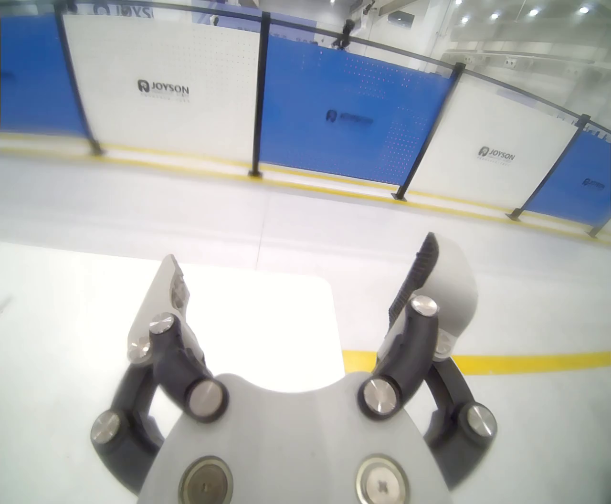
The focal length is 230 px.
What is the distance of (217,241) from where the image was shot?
4.623ft

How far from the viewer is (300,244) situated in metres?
1.515

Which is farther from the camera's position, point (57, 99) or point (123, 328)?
point (57, 99)

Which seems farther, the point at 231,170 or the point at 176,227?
the point at 231,170

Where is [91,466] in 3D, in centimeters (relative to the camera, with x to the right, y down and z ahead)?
(-24.1, 25.8, 22.6)

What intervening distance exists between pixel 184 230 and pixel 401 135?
188.7 cm

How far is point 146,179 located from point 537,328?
2.911 m

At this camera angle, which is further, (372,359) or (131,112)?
(131,112)

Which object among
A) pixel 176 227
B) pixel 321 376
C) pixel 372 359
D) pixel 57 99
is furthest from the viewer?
pixel 57 99

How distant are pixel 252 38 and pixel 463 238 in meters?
2.224

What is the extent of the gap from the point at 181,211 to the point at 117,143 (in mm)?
1107

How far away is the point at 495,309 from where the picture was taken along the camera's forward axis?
1.366 metres

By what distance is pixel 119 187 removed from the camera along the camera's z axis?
1639 mm

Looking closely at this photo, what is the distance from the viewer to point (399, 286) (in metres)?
1.384

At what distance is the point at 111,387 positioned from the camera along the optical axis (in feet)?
0.953

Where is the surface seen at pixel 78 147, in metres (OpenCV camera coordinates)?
(-1.996, -0.837, 1.917)

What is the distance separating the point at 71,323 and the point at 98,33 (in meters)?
2.198

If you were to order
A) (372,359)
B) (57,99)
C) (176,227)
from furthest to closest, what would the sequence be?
(57,99) → (176,227) → (372,359)

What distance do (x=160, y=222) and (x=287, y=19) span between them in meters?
1.622

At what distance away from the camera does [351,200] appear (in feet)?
6.681

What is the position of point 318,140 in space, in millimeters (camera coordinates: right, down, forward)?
(143, -872, 1972)

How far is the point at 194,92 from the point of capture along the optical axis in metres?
1.721

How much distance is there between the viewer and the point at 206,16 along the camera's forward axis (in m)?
1.432
